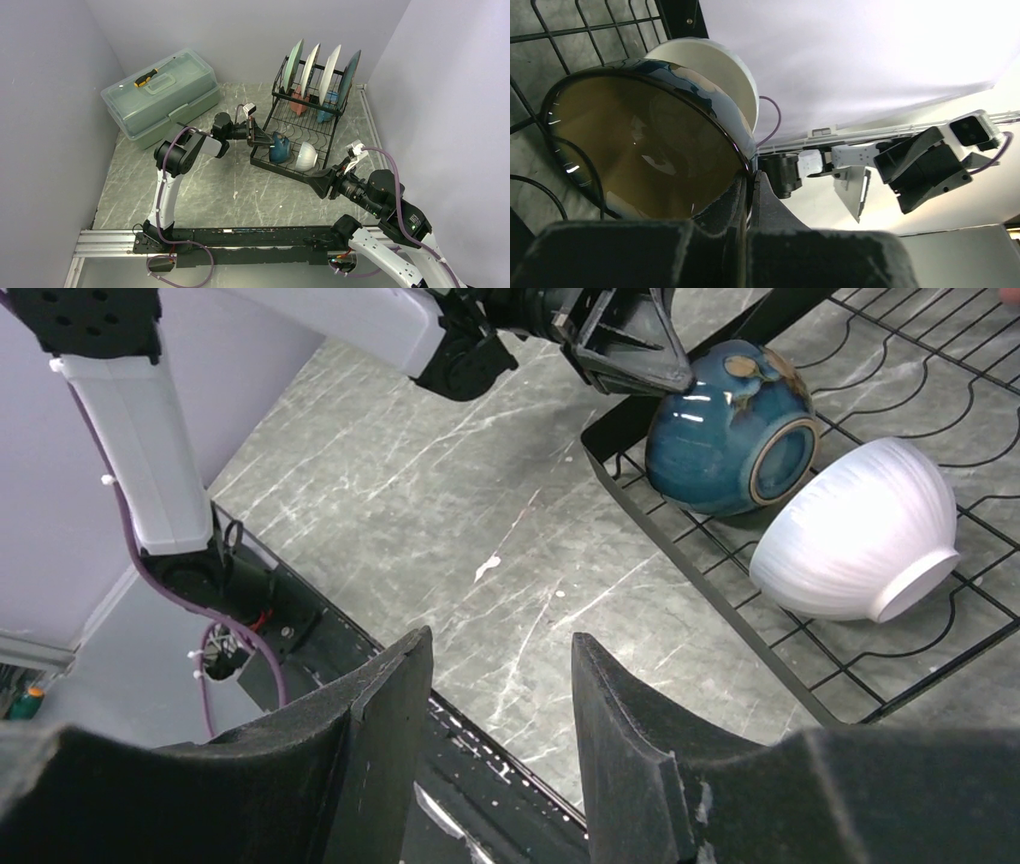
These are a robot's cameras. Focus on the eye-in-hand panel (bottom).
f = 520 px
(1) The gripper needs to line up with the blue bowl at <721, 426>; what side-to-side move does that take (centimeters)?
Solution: 13.0 right
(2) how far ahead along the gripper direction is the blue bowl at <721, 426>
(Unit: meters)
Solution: 0.196
